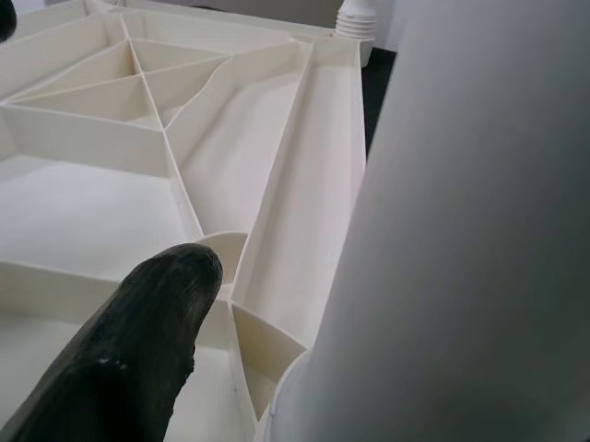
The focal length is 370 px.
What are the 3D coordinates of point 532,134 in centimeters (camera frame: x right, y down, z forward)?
(2.5, -0.9, 3.9)

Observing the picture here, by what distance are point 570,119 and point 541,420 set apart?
0.05 meters

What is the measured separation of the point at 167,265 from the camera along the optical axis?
0.256 feet

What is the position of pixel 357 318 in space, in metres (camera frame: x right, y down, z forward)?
(0.010, 0.016, 0.058)

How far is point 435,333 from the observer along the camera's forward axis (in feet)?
0.17

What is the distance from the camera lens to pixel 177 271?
7.6 cm

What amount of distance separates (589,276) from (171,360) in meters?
0.06

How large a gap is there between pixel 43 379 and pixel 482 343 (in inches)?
2.65

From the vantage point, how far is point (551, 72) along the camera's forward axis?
43mm

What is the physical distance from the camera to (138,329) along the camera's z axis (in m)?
0.06

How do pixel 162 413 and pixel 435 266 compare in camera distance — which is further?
pixel 162 413

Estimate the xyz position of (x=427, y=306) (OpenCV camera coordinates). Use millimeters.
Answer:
(18, 12, 50)

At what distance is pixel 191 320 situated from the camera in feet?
0.25

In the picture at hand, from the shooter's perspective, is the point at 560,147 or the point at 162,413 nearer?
the point at 560,147

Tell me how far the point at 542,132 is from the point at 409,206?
0.064 feet

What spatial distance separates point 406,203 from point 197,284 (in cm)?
4.8

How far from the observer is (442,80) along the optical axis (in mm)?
56

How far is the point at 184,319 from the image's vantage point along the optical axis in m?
0.07

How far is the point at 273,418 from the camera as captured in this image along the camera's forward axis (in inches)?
3.36
